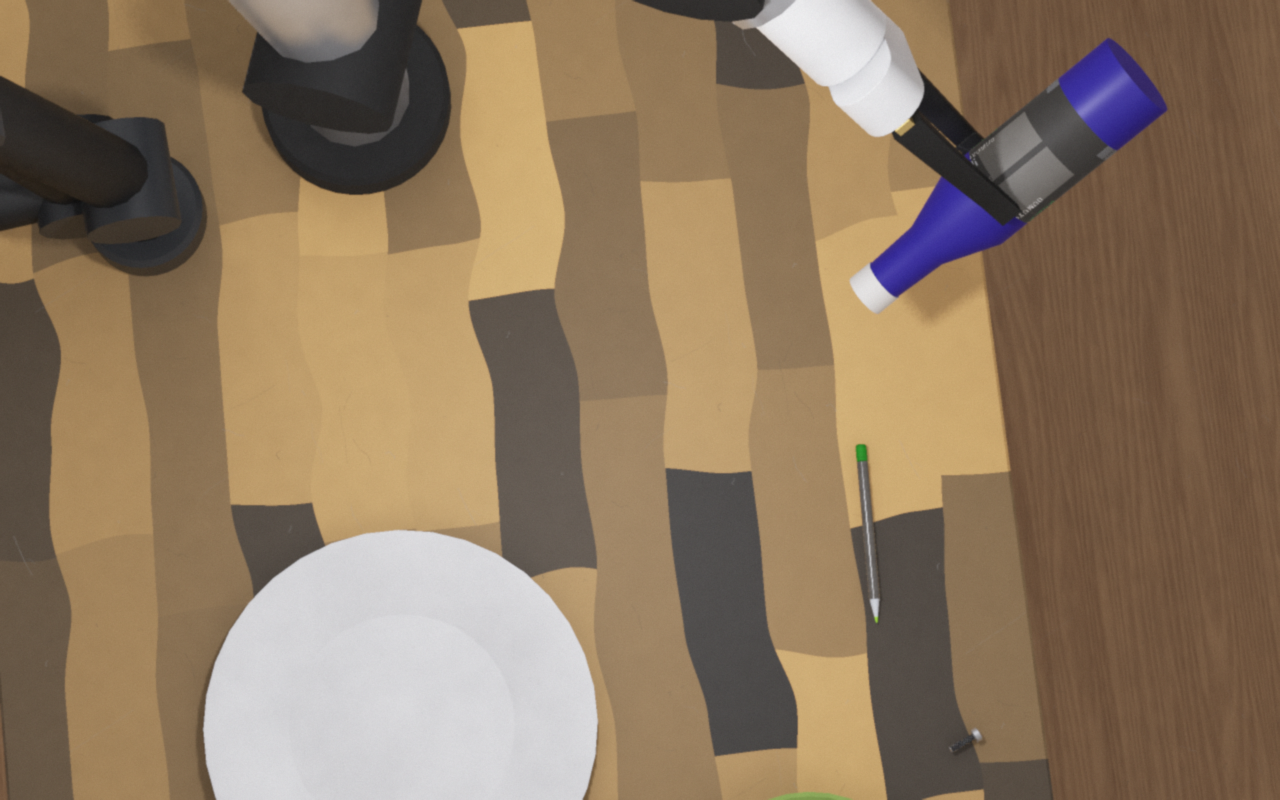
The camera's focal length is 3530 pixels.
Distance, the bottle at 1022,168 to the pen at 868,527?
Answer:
~0.3 meters.
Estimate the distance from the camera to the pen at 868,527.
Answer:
~2.4 meters.
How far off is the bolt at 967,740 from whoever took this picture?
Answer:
~2.4 meters.
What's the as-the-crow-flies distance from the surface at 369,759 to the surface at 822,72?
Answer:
~0.6 meters.
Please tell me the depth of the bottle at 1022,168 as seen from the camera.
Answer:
~2.3 meters.
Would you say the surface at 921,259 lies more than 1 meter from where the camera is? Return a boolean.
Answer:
True
